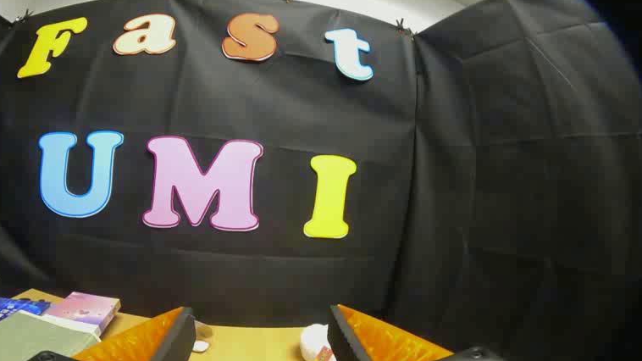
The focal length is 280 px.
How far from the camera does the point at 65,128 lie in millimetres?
611

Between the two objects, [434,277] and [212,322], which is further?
[434,277]

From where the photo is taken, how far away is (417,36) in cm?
112.7

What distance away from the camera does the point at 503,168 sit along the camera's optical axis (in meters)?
0.74

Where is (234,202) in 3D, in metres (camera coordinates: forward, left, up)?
(0.805, 0.260, -0.077)

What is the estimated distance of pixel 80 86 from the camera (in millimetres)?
630

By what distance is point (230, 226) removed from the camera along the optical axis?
796mm

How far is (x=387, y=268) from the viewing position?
1011 mm

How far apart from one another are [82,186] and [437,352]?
95.8 cm

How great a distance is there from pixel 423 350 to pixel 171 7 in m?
1.23

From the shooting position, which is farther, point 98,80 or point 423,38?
point 423,38

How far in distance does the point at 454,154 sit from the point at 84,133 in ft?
4.14

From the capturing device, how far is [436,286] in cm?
85.0

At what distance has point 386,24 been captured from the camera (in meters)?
1.12

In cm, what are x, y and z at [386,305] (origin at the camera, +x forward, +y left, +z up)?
(101.4, -29.3, -57.3)

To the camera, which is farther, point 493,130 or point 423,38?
point 423,38

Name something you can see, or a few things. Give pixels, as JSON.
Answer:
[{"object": "grey-green flat book", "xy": [13, 343]}]

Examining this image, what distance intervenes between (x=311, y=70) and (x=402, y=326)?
3.749ft
